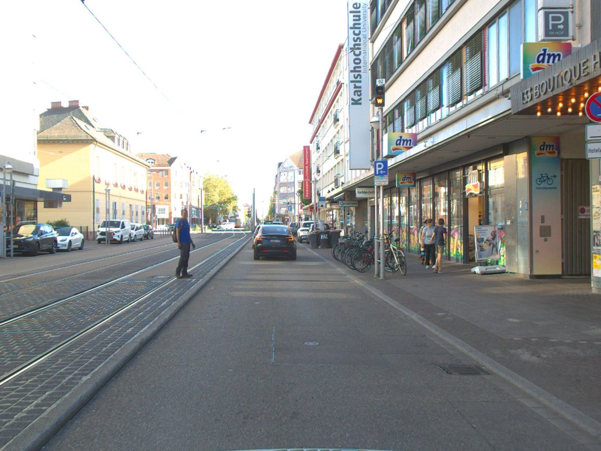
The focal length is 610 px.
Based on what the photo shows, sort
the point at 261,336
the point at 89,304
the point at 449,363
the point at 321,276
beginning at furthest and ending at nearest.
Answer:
the point at 321,276 > the point at 89,304 > the point at 261,336 > the point at 449,363

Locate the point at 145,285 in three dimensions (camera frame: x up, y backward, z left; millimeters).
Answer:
(-1401, -14884, 3786)

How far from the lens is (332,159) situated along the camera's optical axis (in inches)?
2479

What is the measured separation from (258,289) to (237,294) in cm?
108

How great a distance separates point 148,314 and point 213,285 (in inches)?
217

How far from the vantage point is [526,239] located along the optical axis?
52.5ft

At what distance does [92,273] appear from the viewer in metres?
18.7

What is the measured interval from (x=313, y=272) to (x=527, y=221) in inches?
281

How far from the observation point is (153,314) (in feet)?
33.2

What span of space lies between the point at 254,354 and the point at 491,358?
2.82 m

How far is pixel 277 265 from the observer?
23047 mm

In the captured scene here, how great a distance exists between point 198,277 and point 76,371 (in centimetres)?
1111

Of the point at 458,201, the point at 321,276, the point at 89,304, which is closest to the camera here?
the point at 89,304

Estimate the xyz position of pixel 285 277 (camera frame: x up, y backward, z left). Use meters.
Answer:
(-1.46, -18.03, 0.45)

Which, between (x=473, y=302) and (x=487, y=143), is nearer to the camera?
(x=473, y=302)

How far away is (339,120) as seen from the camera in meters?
55.8

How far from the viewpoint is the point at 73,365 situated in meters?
6.40

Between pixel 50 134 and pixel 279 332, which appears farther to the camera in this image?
pixel 50 134

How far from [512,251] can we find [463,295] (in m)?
4.57

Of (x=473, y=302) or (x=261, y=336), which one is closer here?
(x=261, y=336)

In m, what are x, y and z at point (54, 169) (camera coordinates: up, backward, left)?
(4.95, -56.31, 22.82)

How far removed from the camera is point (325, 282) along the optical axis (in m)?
16.8

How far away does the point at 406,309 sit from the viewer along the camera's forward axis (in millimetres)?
11440
